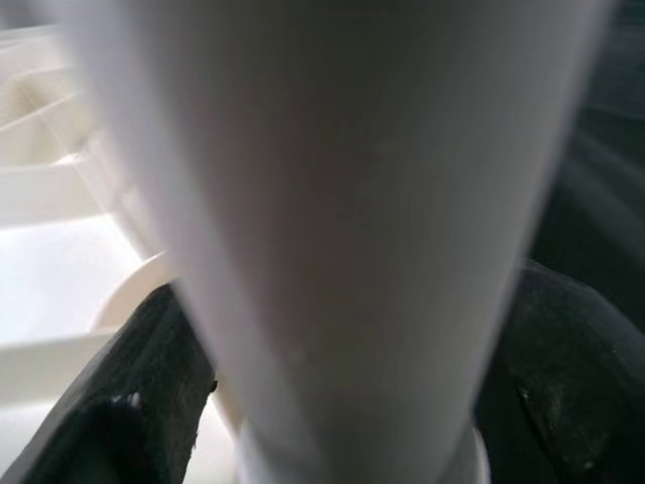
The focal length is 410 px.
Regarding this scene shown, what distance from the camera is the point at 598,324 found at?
0.063 m

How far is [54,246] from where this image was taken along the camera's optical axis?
8.30 inches

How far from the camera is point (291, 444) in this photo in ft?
0.210

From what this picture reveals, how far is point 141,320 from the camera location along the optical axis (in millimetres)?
63

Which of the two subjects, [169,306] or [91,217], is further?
[91,217]

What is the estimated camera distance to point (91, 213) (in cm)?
23.2

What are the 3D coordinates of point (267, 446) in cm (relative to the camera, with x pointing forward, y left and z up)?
(6.8, 0.9, -3.5)

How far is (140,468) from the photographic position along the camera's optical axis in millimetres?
64

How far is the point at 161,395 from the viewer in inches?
2.55

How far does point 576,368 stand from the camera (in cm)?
6.3

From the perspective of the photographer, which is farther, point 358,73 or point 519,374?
point 519,374

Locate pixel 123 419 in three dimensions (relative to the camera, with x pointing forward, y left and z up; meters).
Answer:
(0.060, 0.029, -0.027)

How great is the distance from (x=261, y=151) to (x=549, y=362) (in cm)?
5.8

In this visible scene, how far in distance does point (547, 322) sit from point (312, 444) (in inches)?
1.71

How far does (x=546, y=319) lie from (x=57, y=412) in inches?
2.96

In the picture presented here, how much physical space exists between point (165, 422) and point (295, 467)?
0.022 m

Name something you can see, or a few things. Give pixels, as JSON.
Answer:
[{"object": "leg", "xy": [334, 201]}]

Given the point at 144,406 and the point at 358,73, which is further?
the point at 144,406
